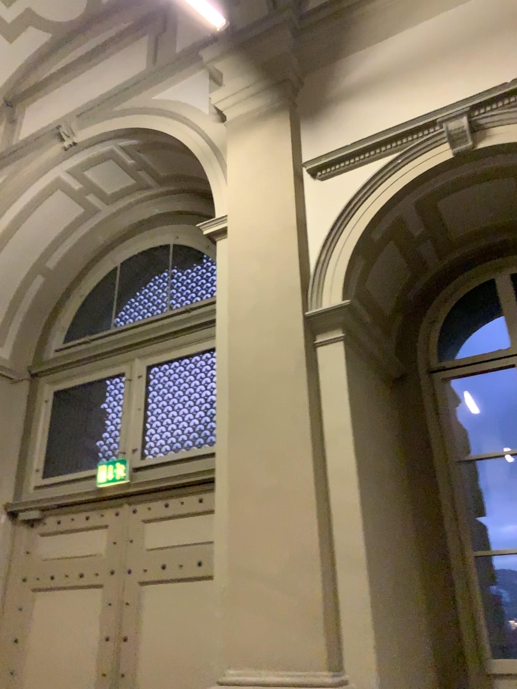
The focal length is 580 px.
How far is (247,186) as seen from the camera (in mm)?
4145

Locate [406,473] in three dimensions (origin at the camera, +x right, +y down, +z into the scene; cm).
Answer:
(97, 89, 375)

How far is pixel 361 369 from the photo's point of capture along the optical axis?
3496 millimetres

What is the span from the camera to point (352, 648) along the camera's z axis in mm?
2672

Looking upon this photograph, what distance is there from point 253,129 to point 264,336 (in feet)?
5.78

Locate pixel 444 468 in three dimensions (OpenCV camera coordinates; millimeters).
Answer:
(1284, 900, 3953)

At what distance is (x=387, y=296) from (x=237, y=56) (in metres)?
2.34

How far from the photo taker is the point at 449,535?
377 centimetres

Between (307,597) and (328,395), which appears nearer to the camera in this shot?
(307,597)

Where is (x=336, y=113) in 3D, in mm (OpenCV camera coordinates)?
(574, -1623, 4164)

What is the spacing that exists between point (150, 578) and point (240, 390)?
7.55ft

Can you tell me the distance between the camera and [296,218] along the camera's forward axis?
388cm

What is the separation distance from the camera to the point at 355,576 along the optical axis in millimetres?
2811

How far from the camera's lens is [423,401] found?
411 cm

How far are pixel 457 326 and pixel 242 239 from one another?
1882mm

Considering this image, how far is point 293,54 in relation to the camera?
4.53m

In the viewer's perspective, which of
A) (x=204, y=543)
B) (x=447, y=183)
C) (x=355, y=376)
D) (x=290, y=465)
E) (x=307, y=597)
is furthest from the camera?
(x=204, y=543)

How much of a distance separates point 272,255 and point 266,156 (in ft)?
2.83

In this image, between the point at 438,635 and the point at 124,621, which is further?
the point at 124,621

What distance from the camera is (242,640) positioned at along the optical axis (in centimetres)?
289

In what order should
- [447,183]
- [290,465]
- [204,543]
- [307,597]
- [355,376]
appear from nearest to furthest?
[307,597] → [290,465] → [355,376] → [447,183] → [204,543]

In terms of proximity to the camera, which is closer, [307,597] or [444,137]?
[307,597]

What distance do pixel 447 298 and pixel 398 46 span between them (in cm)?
186
